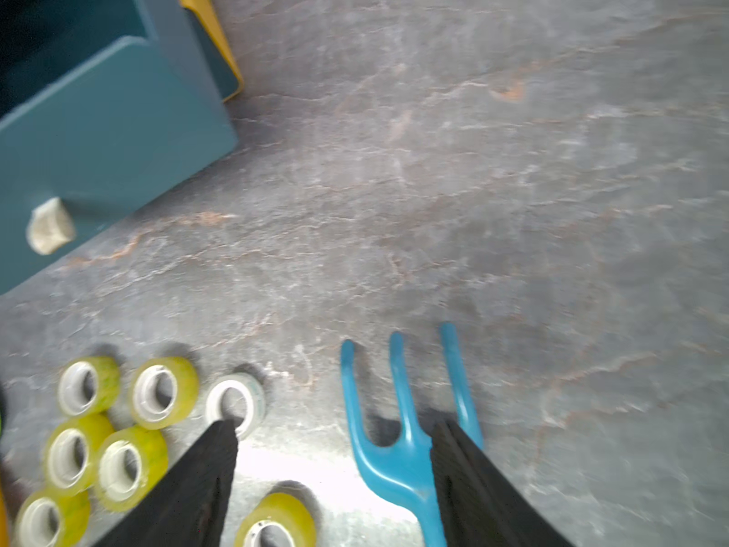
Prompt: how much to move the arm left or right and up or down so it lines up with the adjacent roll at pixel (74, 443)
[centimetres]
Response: It needs 19.9 cm to the left and 13.3 cm down.

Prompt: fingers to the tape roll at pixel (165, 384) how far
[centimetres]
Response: It measures 19.2 cm.

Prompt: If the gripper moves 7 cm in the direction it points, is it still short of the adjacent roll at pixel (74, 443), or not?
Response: yes

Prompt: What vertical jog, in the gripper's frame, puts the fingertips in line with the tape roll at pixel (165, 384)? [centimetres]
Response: For the arm to point straight at the tape roll at pixel (165, 384), its up/down shift in the gripper frame is 9.3 cm down.

